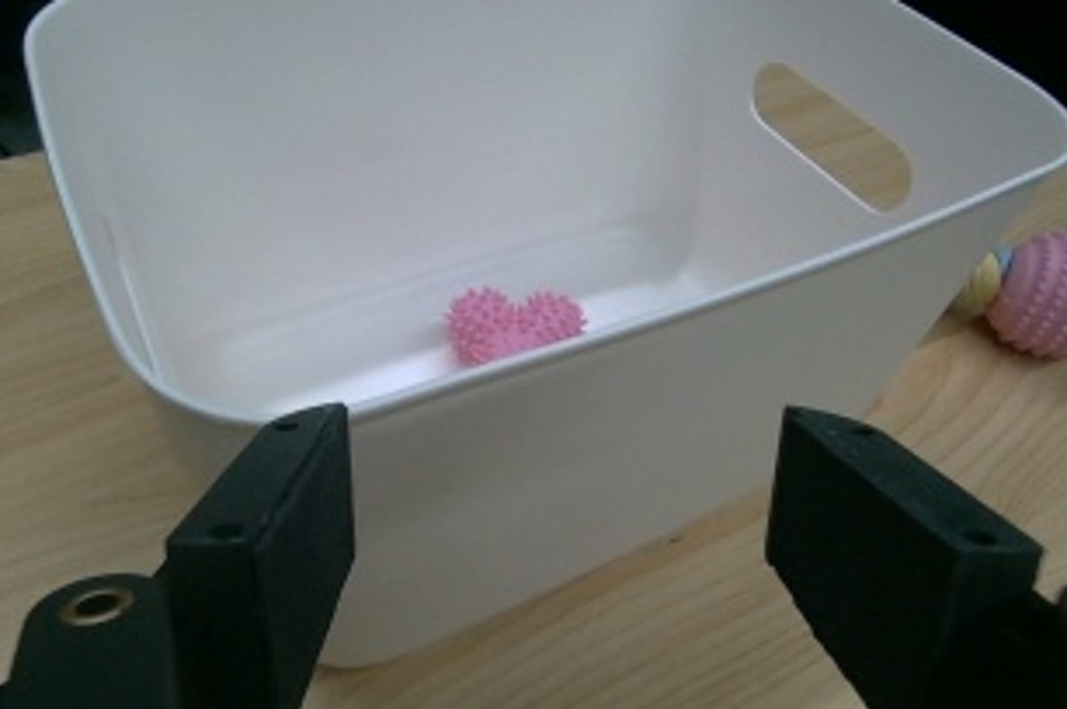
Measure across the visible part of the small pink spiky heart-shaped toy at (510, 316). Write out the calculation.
True size ≈ 5.2 cm
Endpoints: (450, 334), (570, 300)
Size in pixels = √((570 - 450)² + (334 - 300)²) = 125 px
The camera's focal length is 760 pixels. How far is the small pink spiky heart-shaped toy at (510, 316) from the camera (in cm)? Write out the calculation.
Distance = focal length × true size / size in pixels = 760 × 5.2 / 125 = 31.6 cm
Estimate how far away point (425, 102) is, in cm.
29.4
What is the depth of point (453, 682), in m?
0.252
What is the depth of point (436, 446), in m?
0.150
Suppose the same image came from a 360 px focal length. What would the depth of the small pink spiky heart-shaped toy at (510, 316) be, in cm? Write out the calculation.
Distance = focal length × true size / size in pixels = 360 × 5.2 / 125 = 15.0 cm
